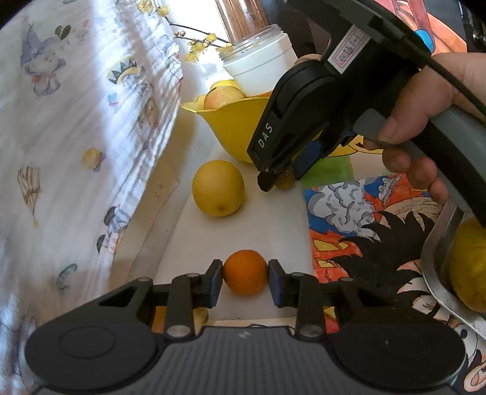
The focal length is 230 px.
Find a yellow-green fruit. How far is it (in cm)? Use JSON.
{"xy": [218, 185], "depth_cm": 20.6}
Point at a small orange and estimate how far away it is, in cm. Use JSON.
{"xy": [245, 270], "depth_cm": 14.1}
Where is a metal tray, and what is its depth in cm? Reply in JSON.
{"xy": [436, 251], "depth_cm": 11.8}
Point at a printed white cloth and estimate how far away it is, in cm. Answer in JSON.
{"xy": [91, 74], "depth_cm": 11.6}
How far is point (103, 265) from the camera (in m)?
0.123
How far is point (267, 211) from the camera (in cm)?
21.8
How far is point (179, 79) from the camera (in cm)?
23.3
